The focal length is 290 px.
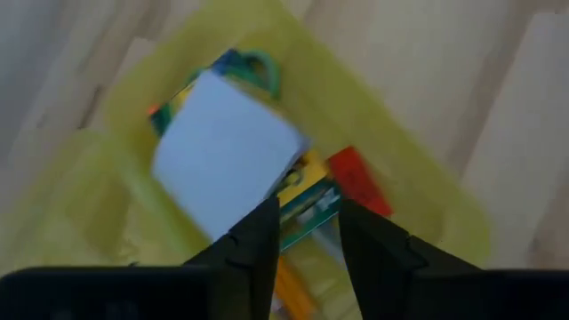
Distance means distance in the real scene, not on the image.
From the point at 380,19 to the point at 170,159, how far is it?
181 millimetres

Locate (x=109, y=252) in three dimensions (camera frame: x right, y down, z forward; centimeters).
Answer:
(-13.7, 7.0, 22.2)

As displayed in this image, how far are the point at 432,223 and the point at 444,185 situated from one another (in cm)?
2.8

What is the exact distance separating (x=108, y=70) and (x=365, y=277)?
271 mm

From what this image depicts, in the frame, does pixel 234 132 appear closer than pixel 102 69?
Yes

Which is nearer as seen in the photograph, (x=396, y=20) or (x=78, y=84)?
(x=396, y=20)

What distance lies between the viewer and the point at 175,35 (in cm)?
24.2

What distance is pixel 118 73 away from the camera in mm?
248

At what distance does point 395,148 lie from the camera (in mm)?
203

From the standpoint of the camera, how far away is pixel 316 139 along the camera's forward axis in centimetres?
20.5

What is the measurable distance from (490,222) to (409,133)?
0.08m

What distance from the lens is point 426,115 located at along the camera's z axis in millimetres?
202

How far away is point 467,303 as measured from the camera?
1.71 inches

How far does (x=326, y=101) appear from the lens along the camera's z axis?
21.1 centimetres

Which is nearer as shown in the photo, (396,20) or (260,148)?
(260,148)

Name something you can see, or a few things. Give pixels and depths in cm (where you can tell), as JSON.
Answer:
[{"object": "yellow-green crayon box", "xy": [307, 200], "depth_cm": 16.9}, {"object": "red eraser", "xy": [356, 179], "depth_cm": 18.1}, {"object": "orange pencil", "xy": [289, 293], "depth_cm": 18.6}, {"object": "green scissors handle", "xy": [259, 66]}]

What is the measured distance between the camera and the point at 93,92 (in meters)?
0.25

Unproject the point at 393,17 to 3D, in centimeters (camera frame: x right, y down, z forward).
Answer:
(7.9, -10.8, 21.2)
